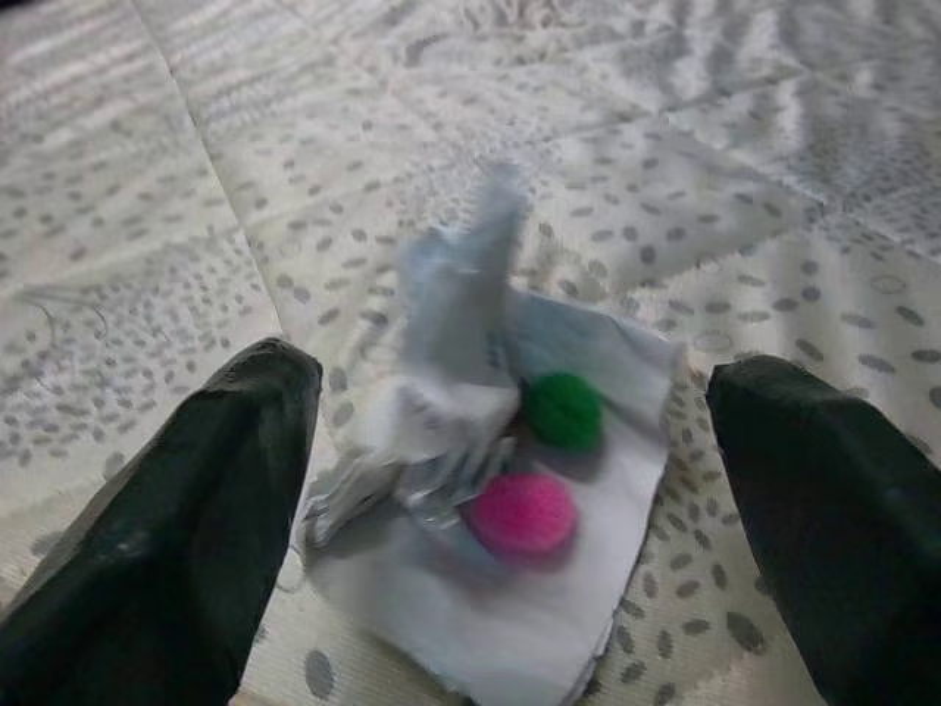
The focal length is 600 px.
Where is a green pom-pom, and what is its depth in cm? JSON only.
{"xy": [563, 409], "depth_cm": 13.6}
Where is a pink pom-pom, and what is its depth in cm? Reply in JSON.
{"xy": [521, 512], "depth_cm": 12.3}
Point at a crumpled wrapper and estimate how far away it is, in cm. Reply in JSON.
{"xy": [441, 427], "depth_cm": 12.6}
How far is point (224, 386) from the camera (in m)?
0.077
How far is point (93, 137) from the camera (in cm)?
29.6
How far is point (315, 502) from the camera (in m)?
0.126
